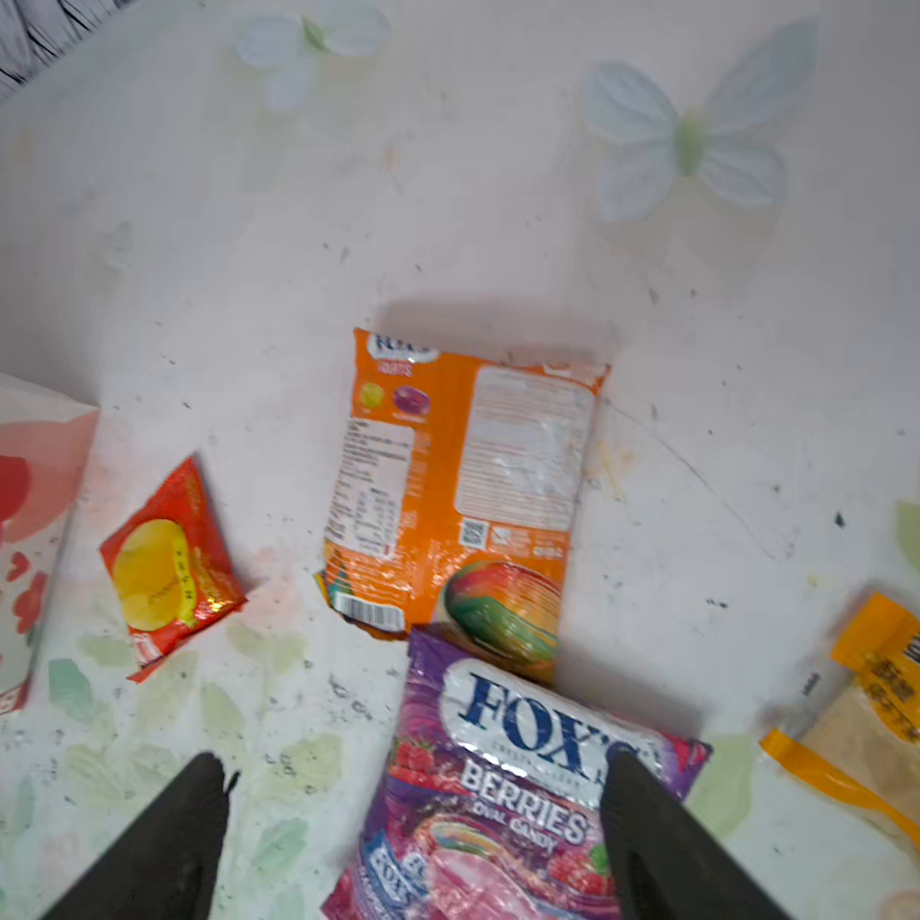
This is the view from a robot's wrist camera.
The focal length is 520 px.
- Would denying that the red-orange chip packet at column 168, row 563 is to the left of the purple packet at column 480, row 838 be a mistake?
- Yes
- Would shifting the purple packet at column 480, row 838 to the left, in the camera's view, reduce its clearance from the red-orange chip packet at column 168, row 563?
- Yes
- Suppose the photo is turned upside down. Does the purple packet at column 480, row 838 end up nearer the bottom than the red-orange chip packet at column 168, row 563?
- No
